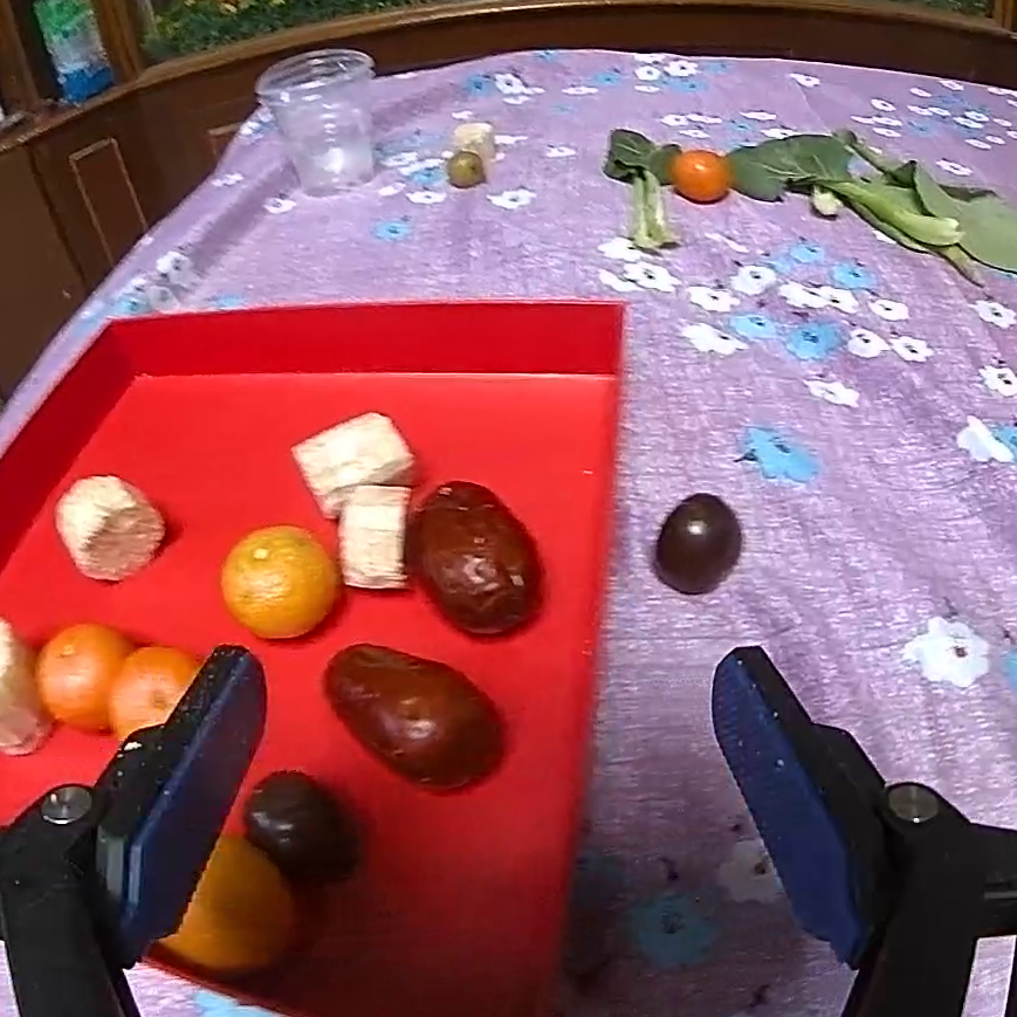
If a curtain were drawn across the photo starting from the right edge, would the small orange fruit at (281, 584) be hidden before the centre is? no
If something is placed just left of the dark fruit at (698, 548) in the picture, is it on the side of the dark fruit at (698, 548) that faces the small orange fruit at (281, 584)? yes
